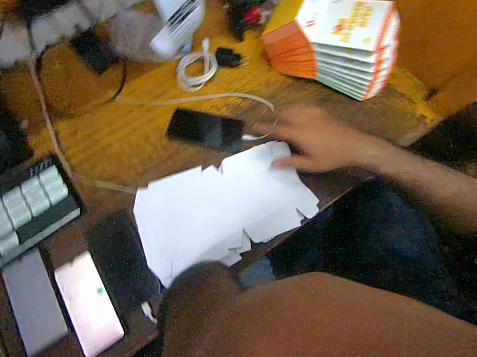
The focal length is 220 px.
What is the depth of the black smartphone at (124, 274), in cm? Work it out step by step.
Opposite edges: (102, 219), (140, 306)
Physical size across the view ≈ 17.4 cm
Apparent size = √((140 - 102)² + (306 - 219)²) = 95 px
Depth = focal length × physical size / apparent size = 220 × 17.4 / 95 = 40.3 cm
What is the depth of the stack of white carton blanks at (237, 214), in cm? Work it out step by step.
Opposite edges: (145, 256), (316, 195)
Physical size across the view ≈ 34.9 cm
Apparent size = √((316 - 145)² + (256 - 195)²) = 182 px
Depth = focal length × physical size / apparent size = 220 × 34.9 / 182 = 42.2 cm
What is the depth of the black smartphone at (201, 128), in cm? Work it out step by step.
Opposite edges: (169, 122), (242, 137)
Physical size across the view ≈ 16.1 cm
Apparent size = √((242 - 169)² + (137 - 122)²) = 75 px
Depth = focal length × physical size / apparent size = 220 × 16.1 / 75 = 47.2 cm
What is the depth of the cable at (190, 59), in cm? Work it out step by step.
Opposite edges: (178, 84), (213, 54)
Physical size across the view ≈ 10.7 cm
Apparent size = √((213 - 178)² + (84 - 54)²) = 46 px
Depth = focal length × physical size / apparent size = 220 × 10.7 / 46 = 51.2 cm
